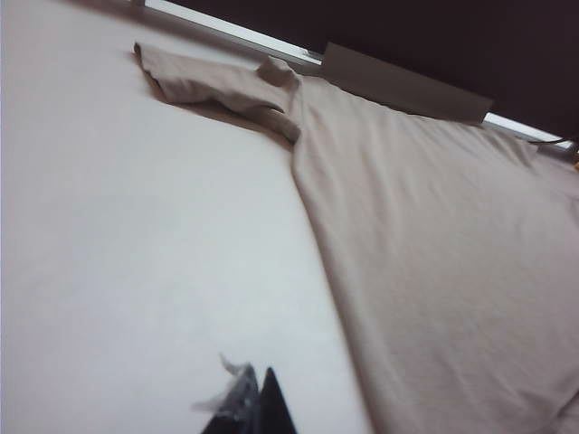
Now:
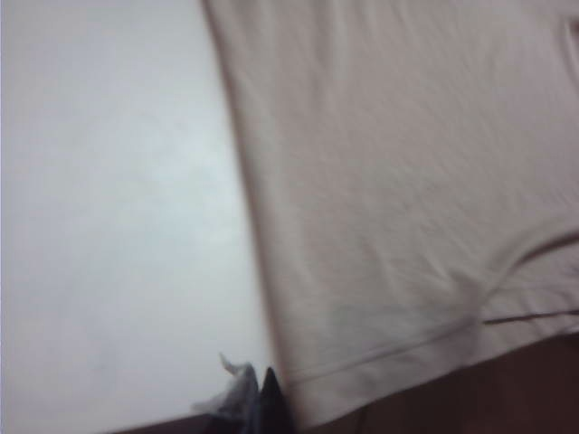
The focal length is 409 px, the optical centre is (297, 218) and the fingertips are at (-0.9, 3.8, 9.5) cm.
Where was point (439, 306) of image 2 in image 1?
[515, 418]
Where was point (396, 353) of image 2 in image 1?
out of view
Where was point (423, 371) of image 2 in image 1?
out of view
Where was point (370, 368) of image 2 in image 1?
out of view
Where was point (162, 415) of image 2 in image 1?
out of view
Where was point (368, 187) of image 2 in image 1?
[434, 313]
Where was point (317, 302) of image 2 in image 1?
[405, 397]
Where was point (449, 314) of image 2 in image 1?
[526, 426]
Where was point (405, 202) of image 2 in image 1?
[468, 329]
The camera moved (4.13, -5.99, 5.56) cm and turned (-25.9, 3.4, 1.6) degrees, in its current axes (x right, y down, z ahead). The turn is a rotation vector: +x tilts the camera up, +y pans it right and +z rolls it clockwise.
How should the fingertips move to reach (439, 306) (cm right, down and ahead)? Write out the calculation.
In image 1: (515, 418)
Lens distortion: small
With the camera's turn undone = (515, 418) rotated by (25.9, -3.4, -1.6) degrees = (468, 212)
Disparity in y = 212 - 306 = -94 px
Pixels from centre = 212 - 218 = -6 px
Depth = (focal length * move down - pixels from centre * move ahead) / disparity = (409 * (-5.99) - (-6) * 5.56) / (-94) = (-2449.91 - (-33.36)) / (-94) = -2416.55 / (-94) = 25.7 cm
Right of the camera = (x - centre x) * depth / focal length = (439 - 297) * 25.7 / 409 = 8.9 cm
Down from the camera = (y - centre y) * depth / focal length = (306 - 218) * 25.7 / 409 = 5.5 cm
From the fingertips = (right, down, depth) - fingertips = (8.9, 5.5, 25.7) - (-0.9, 3.8, 9.5) = (9.8, 1.7, 16.2) cm
Would the fingertips close on that exact spot? no
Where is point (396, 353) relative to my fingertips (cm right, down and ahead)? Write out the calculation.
In image 1: out of view, so can't triangulate
Estimated depth ≈ 22.8 cm
Right of the camera = (x - centre x) * depth / focal length = (396 - 297) * 22.8 / 409 = 5.5 cm
Down from the camera = (y - centre y) * depth / focal length = (353 - 218) * 22.8 / 409 = 7.5 cm
From the fingertips = (right, down, depth) - fingertips = (5.5, 7.5, 22.8) - (-0.9, 3.8, 9.5) = (6.4, 3.7, 13.3) cm
Would the fingertips close on that exact spot? no
